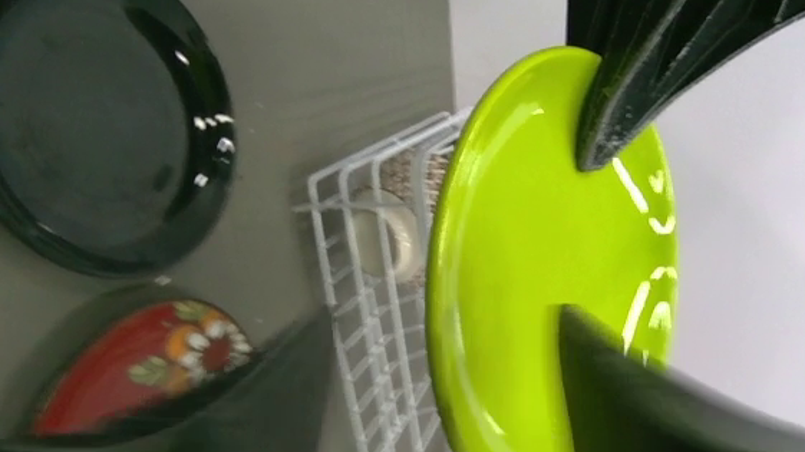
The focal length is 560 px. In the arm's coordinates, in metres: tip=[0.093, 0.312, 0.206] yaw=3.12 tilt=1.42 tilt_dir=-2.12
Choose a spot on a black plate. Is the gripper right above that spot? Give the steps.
Black plate: at (119, 142)
Spot straight below the gripper: (444, 313)
Offset right in the picture ≈ 0.062 m (measured parallel to the ground, though from here the point appears left of the landing spot)
Offset up in the picture ≈ 0.082 m
Picture right, in the arm's axes = (cos(yaw), sin(yaw)) = (cos(3.12), sin(3.12)) = (-1.000, 0.022)
Picture up, in the arm's axes = (-sin(yaw), cos(yaw)) = (-0.022, -1.000)
Move = offset right × picture right + offset up × picture up = 0.062 × (-1.000, 0.022) + 0.082 × (-0.022, -1.000) = (-0.064, -0.081) m
Goal = tip + move = (0.093, 0.312) + (-0.064, -0.081) = (0.029, 0.231) m
Distance to move = √((-0.064)² + (-0.081)²) = 0.103 m
Lined up (within 0.02 m)? 0.103 ≥ 0.02, so no
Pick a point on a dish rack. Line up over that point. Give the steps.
Dish rack: at (378, 310)
Spot straight below the gripper: (444, 313)
Offset right in the picture ≈ 0.375 m (measured parallel to the ground, though from here the point appears left of the landing spot)
Offset up in the picture ≈ 0.008 m
Picture right, in the arm's axes = (cos(yaw), sin(yaw)) = (cos(3.12), sin(3.12)) = (-1.000, 0.022)
Picture up, in the arm's axes = (-sin(yaw), cos(yaw)) = (-0.022, -1.000)
Move = offset right × picture right + offset up × picture up = 0.375 × (-1.000, 0.022) + 0.008 × (-0.022, -1.000) = (-0.375, 0.000) m
Goal = tip + move = (0.093, 0.312) + (-0.375, 0.000) = (-0.282, 0.312) m
Distance to move = √((-0.375)² + 0.000²) = 0.375 m
Lined up before moving (within 0.02 m)? 0.375 ≥ 0.02, so no
